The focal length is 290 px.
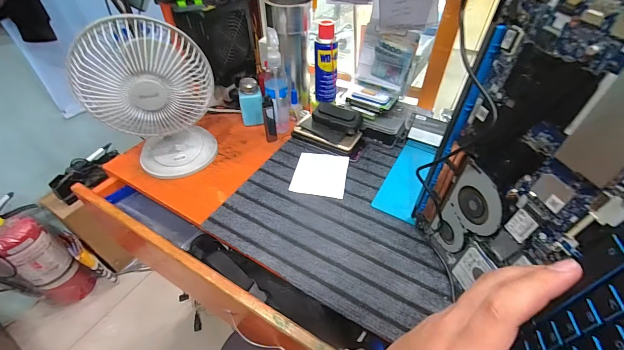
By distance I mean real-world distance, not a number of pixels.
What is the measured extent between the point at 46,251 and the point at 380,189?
46.66 inches

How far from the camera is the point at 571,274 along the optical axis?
0.556 feet

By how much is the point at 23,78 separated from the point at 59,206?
1.460 feet

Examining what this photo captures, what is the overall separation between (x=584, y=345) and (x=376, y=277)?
0.872 feet

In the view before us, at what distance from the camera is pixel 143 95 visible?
447 millimetres

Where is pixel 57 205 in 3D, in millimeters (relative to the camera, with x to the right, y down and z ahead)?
(-929, 111, 1058)

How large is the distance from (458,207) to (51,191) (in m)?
1.316

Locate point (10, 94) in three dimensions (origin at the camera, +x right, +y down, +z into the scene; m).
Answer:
(-0.950, -0.255, 0.912)

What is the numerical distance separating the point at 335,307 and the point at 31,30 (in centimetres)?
117.5

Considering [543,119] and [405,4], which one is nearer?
[543,119]

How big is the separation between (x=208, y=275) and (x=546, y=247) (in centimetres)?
41.6

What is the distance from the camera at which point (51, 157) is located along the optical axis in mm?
1026

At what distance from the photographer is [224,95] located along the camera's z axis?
77.8cm

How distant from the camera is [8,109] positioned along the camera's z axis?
0.917m

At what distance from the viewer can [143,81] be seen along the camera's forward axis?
17.17 inches

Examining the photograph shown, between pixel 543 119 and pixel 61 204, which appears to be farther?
pixel 61 204

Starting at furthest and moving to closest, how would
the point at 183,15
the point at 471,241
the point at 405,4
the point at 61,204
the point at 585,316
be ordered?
the point at 61,204 → the point at 183,15 → the point at 405,4 → the point at 471,241 → the point at 585,316

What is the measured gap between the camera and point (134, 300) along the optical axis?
46.09 inches

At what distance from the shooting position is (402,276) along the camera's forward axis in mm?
430

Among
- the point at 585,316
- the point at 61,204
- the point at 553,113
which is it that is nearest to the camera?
the point at 585,316

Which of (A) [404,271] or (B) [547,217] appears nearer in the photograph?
(B) [547,217]

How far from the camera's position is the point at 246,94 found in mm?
657

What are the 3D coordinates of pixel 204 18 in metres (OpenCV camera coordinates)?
(-0.213, -0.312, 0.576)
